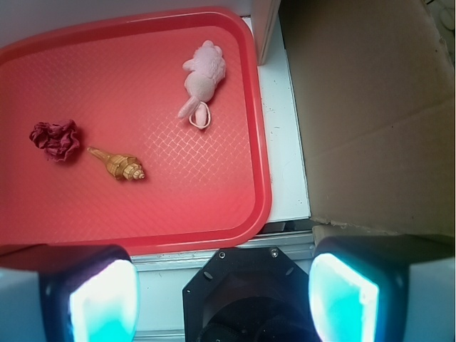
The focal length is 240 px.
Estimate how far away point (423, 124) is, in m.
0.121
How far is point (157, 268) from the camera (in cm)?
29.6
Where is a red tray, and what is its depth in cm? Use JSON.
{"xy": [260, 177], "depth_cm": 28.8}
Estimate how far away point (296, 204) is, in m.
0.298
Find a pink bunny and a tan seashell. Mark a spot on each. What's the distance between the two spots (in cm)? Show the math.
Pink bunny: at (203, 80), depth ≈ 27.6 cm
Tan seashell: at (122, 165), depth ≈ 27.9 cm
Gap in the image plane ≈ 14.0 cm
Depth gap = 27.9 - 27.6 = 0.3 cm
Straight-line distance = √(gap in the image plane² + depth gap²) = √(14.0² + 0.3²) = 14.0 cm
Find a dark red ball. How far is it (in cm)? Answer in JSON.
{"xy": [54, 138], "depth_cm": 28.7}
